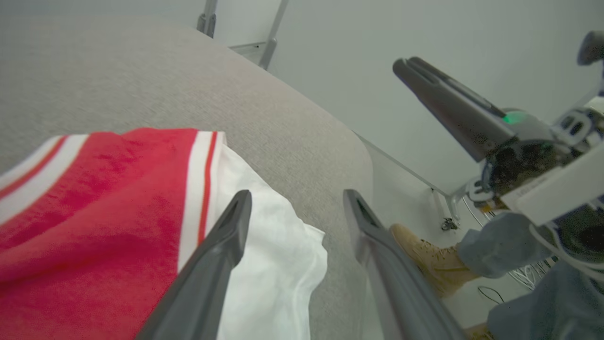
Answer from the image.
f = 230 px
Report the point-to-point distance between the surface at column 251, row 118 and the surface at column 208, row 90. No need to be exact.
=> roughly 8 cm
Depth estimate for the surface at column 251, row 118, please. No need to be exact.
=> The surface at column 251, row 118 sits about 33 cm away.
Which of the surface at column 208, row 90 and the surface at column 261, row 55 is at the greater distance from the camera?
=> I think the surface at column 261, row 55.
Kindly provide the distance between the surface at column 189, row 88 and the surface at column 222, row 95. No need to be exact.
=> Roughly 5 cm.
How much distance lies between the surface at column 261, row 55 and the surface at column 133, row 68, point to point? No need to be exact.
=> Straight line: 130 cm.
